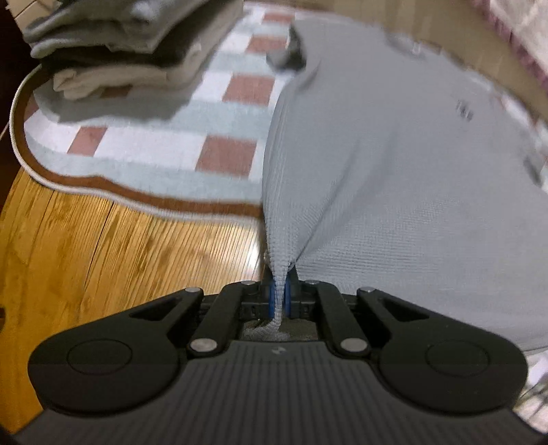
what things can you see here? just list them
grey cloth, striped fabric with white tassels, folded fabric stack, wood surface, black gripper

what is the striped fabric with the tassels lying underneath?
it's under the grey cloth and the folded fabric stack.

Distance from camera: which is greater, the point near <163, 143> or the wood floor near <102, 246>?
point near <163, 143>

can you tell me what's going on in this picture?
a black gripper is at the edge of a grey cloth spread over a striped, tasselled fabric, with a stack of folded grey fabric nearby and a wood surface below.

i need the depth for the point at <103, 130>
(Unit: inches)
12.5

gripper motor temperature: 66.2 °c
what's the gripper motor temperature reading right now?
66.2 °c

